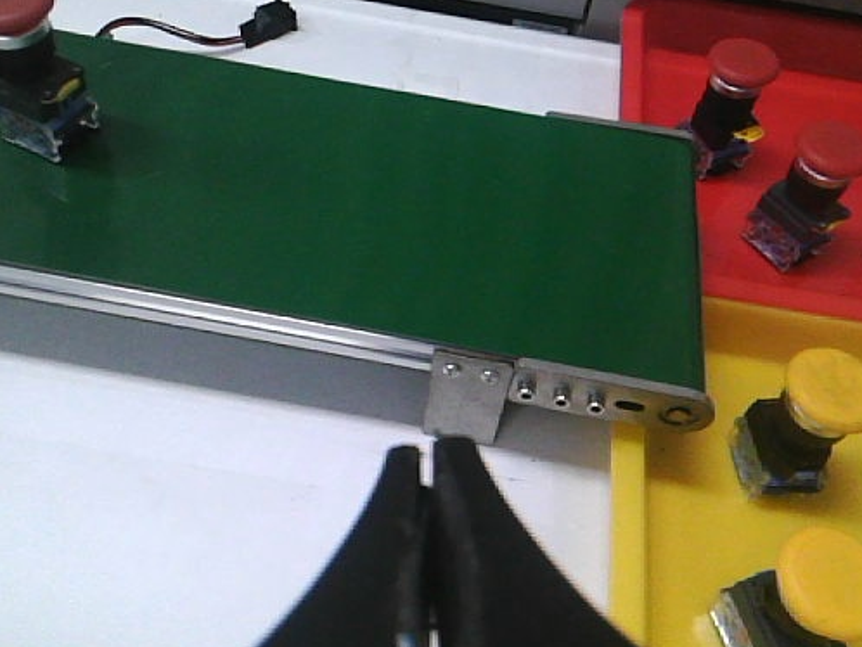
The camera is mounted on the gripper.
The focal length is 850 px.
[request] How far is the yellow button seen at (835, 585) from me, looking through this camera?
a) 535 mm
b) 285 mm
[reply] b
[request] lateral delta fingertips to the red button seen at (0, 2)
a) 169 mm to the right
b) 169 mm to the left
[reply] b
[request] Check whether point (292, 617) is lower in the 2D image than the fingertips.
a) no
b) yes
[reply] b
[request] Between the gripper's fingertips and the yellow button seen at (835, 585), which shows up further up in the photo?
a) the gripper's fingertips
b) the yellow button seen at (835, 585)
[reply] a
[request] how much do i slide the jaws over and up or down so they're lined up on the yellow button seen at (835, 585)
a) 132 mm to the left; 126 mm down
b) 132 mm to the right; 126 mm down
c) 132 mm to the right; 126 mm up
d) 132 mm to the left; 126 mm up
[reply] b
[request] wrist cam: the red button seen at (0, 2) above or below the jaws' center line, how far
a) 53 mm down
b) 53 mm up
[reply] b
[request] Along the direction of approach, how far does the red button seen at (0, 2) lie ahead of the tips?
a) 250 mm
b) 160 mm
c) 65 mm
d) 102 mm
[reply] a
